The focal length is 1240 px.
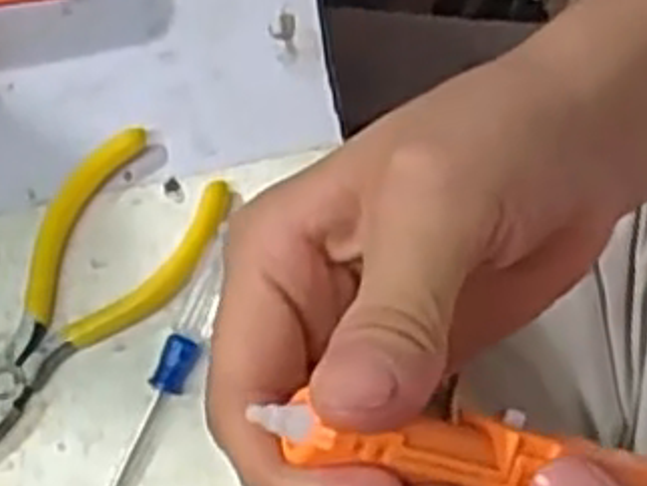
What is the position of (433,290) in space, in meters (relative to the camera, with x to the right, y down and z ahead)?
(0.020, 0.009, 0.225)

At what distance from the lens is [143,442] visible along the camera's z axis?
0.36m

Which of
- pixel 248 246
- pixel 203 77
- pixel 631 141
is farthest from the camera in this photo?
pixel 203 77

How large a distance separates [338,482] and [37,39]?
0.24 metres

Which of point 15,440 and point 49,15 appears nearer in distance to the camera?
point 15,440

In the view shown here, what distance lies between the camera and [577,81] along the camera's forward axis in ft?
0.87

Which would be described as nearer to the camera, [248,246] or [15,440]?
[248,246]

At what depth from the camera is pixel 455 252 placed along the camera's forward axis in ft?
0.74

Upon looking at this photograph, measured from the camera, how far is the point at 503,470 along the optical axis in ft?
0.76

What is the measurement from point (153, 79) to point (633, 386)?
204 mm

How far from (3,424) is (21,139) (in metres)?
0.09

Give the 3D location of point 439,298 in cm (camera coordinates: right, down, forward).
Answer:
(2.1, 1.0, 22.5)

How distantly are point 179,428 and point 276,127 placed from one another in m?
0.10

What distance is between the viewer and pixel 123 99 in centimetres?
40.0

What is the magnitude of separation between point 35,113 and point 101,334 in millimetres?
79

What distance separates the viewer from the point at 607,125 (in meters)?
0.27

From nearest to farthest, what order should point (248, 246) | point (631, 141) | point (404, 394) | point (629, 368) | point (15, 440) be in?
1. point (404, 394)
2. point (248, 246)
3. point (631, 141)
4. point (15, 440)
5. point (629, 368)

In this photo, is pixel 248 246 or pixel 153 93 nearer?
pixel 248 246

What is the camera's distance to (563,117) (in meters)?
0.26

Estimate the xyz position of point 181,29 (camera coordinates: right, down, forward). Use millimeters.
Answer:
(-45, -69, 407)

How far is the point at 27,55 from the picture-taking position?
0.41m

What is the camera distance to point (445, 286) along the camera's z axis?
226 millimetres

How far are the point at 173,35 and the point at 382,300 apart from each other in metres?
0.20
